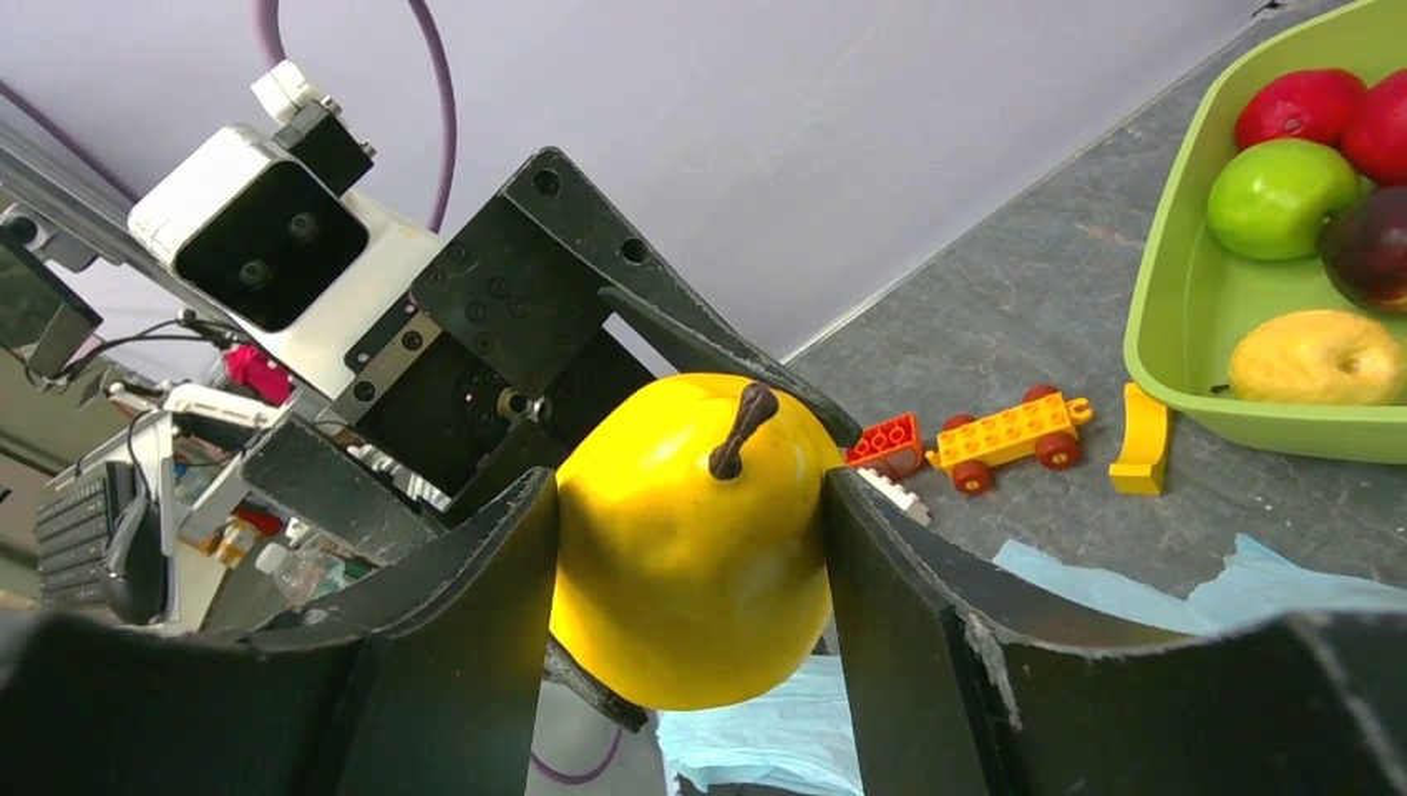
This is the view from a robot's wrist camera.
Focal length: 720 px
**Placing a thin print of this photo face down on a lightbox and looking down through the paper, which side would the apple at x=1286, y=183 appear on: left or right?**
Left.

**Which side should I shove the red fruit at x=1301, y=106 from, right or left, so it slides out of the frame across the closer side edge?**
Left.

